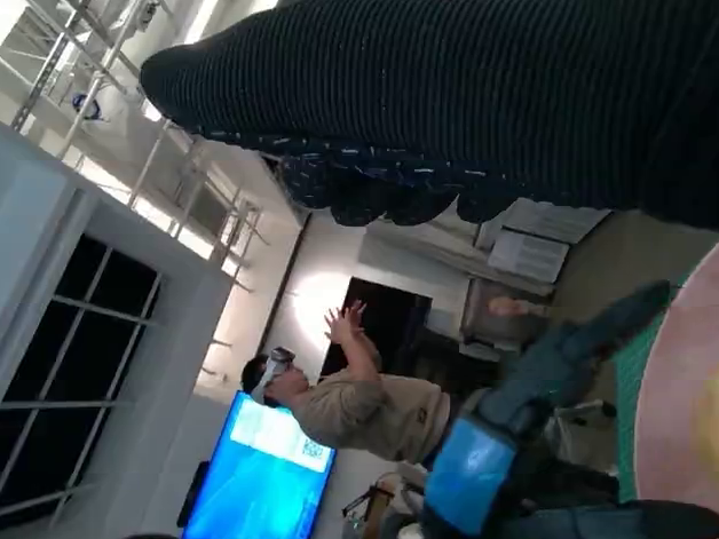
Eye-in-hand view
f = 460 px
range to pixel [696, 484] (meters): 0.26
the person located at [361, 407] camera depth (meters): 1.29
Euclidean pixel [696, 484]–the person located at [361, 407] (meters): 1.07
